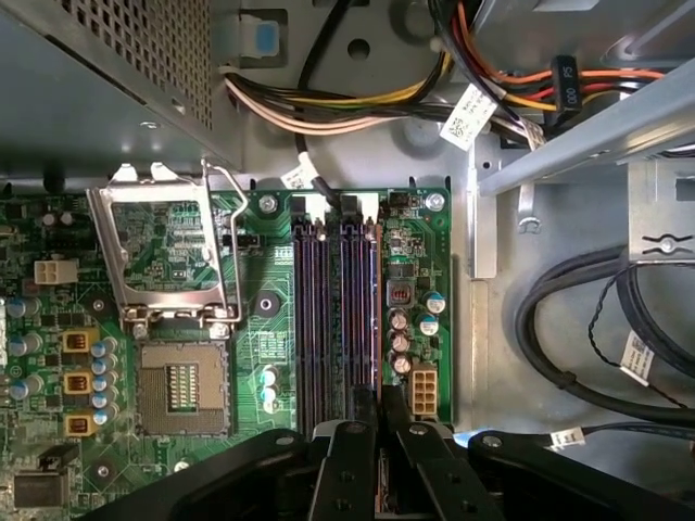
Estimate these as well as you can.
Exceeds 5 centimetres in width: the open processor socket?
no
please estimate depth for the open processor socket
(Unit: centimetres)
18.8
